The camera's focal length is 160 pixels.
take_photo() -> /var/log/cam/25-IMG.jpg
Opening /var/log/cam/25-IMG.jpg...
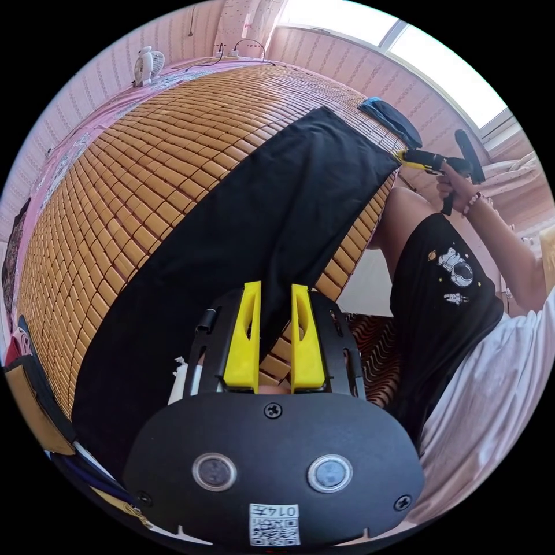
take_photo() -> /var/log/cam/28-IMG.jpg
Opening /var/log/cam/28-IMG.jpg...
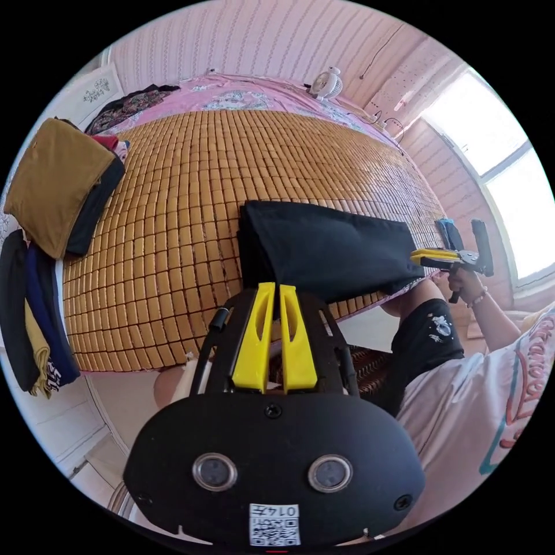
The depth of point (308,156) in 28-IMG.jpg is 0.45 m.
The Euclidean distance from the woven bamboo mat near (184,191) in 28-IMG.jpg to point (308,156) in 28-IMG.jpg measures 0.41 m.
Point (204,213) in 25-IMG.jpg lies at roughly 0.21 m from the camera.
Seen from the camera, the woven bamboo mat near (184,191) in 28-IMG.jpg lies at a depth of 0.30 m.
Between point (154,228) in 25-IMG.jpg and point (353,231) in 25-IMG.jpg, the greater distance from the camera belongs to point (353,231) in 25-IMG.jpg.
